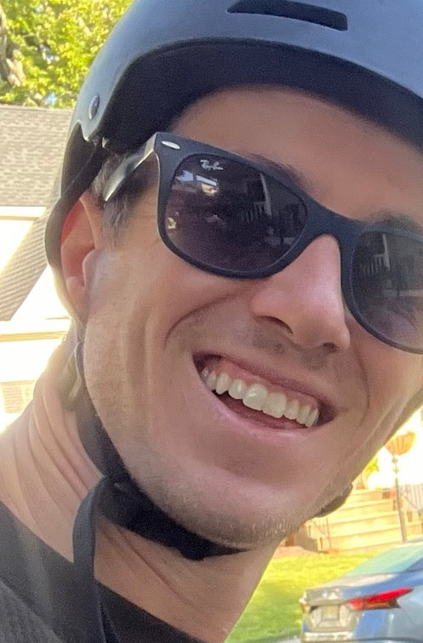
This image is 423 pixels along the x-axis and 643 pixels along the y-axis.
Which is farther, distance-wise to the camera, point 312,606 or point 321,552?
point 321,552

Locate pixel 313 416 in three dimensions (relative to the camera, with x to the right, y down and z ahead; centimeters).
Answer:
(13, 12, 148)

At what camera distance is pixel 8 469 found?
135 cm

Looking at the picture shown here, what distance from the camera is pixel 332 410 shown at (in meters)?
1.51

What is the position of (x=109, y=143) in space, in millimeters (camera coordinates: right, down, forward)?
(-146, -252, 1659)

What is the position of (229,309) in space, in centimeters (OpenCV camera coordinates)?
(2, -1, 146)

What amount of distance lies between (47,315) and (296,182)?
64.1 feet

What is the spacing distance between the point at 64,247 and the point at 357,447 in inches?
20.5

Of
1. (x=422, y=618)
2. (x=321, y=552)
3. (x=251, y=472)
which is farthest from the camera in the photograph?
(x=321, y=552)

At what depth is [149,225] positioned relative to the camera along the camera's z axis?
153 cm

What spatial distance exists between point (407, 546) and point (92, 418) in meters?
10.6

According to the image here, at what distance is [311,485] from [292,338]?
20 cm

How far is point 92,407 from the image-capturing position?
144 cm

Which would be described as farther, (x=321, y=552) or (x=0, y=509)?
(x=321, y=552)

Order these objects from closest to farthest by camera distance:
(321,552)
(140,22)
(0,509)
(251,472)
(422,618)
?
1. (0,509)
2. (251,472)
3. (140,22)
4. (422,618)
5. (321,552)

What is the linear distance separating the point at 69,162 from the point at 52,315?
19.3m

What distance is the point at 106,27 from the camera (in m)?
29.1

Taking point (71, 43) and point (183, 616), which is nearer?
point (183, 616)

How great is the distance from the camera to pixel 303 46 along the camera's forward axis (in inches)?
60.3

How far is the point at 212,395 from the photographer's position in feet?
4.66

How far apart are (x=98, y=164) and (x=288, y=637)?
40.8 feet

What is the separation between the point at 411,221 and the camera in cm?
154

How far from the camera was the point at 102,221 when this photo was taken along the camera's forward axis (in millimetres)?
1615
